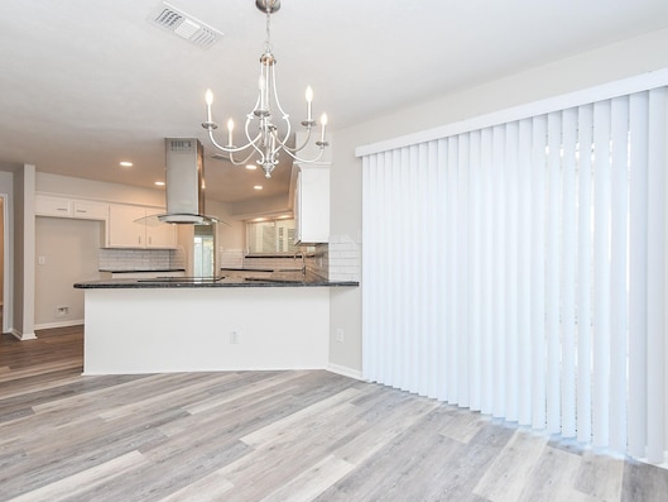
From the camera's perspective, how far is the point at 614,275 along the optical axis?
2.13 meters

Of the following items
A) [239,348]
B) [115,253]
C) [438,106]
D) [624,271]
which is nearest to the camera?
[624,271]

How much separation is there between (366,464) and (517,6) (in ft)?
8.00

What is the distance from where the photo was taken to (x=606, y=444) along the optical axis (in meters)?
2.15

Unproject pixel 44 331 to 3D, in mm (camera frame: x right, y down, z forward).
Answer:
(-4255, 1186, 5027)

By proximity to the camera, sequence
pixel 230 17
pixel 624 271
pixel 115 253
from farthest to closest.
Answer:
pixel 115 253 > pixel 624 271 > pixel 230 17

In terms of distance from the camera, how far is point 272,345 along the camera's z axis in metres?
3.51

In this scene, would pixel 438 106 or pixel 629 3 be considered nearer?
pixel 629 3

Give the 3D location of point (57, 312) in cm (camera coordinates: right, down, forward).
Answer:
(-438, 98, 542)

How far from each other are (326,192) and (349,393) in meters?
1.82

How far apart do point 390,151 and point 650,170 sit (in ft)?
5.39

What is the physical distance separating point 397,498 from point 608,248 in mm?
1798

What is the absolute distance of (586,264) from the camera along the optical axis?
2.21m

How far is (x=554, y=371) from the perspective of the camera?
7.70ft

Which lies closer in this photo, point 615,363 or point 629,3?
point 629,3

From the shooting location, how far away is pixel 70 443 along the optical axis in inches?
80.3

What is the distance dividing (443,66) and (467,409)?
2.38 meters

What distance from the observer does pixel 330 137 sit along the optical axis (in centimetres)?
342

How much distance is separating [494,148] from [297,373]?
8.26ft

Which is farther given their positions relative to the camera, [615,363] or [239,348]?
[239,348]

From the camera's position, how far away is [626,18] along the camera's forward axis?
1910 mm

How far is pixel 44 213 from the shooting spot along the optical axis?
4908mm

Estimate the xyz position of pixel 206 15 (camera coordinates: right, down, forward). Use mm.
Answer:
(-637, -1166, 1738)
